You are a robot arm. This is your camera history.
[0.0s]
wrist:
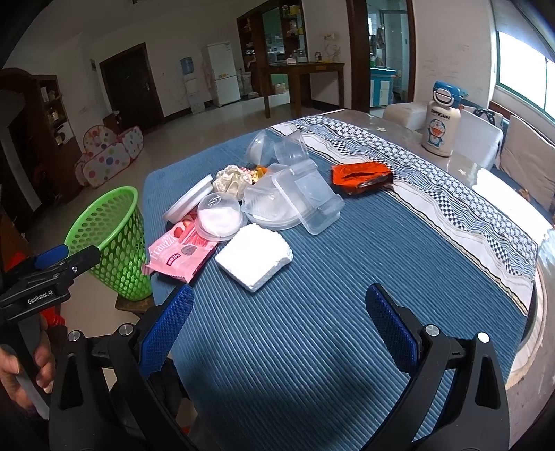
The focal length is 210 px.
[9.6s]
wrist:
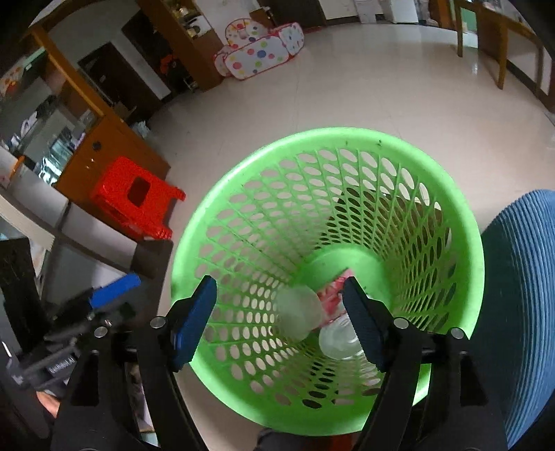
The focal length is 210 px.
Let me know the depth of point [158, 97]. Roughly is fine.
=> 122 inches
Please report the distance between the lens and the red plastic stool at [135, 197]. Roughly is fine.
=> 42 inches
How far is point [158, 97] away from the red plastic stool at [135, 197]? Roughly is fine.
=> 133 inches
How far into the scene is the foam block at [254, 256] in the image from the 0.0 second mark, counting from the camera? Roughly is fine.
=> 8 inches
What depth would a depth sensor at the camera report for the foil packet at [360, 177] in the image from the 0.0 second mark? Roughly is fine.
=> 11 inches
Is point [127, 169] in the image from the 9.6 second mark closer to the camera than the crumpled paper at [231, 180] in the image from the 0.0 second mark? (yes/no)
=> no
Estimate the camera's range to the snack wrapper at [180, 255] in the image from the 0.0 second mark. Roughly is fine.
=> 9 inches
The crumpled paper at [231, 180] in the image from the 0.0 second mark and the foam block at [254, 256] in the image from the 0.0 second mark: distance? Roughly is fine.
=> 5 inches
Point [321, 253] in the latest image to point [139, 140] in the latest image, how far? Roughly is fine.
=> 68 inches
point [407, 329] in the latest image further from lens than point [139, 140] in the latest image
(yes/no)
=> no
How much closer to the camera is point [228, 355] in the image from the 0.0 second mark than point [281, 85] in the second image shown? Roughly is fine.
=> 61 inches
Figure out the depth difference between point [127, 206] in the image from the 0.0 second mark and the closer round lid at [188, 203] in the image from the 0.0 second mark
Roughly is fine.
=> 10 inches
